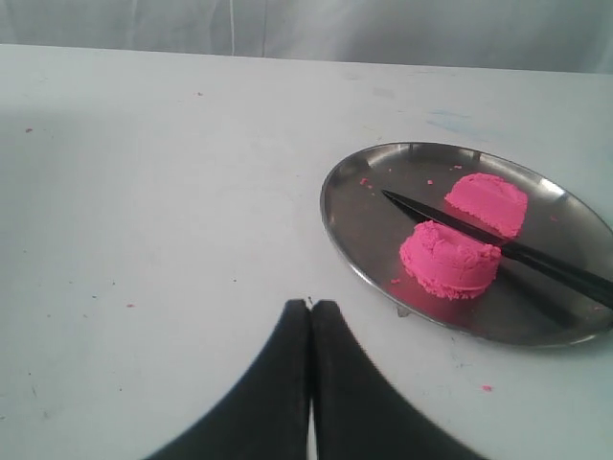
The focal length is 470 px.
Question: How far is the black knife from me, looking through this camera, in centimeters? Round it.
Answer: 35 cm

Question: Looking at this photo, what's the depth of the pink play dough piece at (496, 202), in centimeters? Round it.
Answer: 42 cm

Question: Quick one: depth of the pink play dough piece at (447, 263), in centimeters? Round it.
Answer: 34 cm

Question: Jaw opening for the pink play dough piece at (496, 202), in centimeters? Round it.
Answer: 7 cm

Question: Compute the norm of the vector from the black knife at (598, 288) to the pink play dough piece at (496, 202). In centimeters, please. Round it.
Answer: 10 cm

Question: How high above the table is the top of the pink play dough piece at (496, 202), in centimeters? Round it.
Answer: 4 cm

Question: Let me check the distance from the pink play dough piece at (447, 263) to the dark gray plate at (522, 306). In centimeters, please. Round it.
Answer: 7 cm

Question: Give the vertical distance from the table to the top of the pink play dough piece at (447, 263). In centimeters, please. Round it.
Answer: 4 cm

